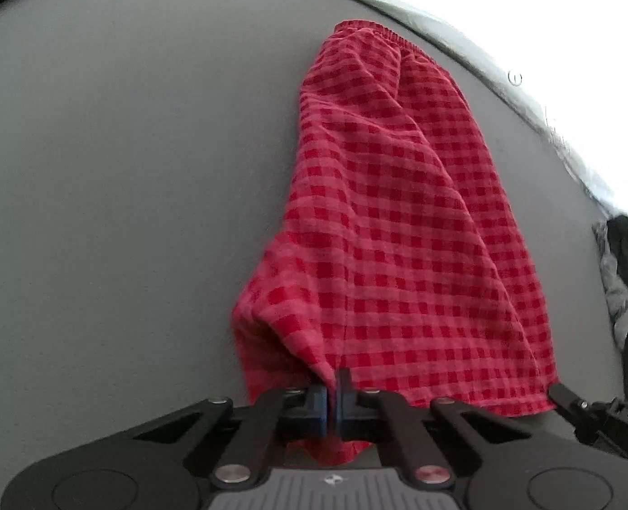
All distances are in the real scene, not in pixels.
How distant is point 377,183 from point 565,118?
54.1 cm

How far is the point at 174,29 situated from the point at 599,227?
2.395 feet

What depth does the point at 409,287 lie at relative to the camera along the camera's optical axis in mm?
214

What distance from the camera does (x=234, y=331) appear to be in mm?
176

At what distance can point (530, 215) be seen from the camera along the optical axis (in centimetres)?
36.2

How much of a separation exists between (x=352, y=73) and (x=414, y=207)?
13.2 centimetres

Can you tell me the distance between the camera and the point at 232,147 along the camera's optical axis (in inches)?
9.06

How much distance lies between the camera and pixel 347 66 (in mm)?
263

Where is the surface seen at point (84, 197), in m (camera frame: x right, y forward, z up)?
(-0.142, 0.175, 0.039)

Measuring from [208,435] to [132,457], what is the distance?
0.022 meters

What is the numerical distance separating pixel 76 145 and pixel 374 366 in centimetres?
24.2

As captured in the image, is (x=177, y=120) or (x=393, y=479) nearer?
(x=393, y=479)

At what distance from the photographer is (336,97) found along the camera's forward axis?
0.262 m

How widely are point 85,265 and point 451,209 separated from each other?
241 millimetres

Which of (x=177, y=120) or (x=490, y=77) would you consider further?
(x=490, y=77)

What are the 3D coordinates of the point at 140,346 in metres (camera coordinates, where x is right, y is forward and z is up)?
(-0.091, 0.157, -0.045)

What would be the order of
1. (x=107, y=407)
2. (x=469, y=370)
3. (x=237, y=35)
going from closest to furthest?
(x=107, y=407), (x=469, y=370), (x=237, y=35)

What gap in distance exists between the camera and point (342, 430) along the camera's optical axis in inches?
3.72

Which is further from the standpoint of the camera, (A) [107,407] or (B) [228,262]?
(B) [228,262]

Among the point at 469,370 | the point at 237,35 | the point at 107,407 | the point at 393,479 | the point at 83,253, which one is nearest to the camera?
the point at 393,479

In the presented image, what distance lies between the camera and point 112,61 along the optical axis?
224 mm

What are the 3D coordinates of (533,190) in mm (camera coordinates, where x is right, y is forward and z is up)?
(297, 394, 97)

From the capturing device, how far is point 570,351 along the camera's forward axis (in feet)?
0.977
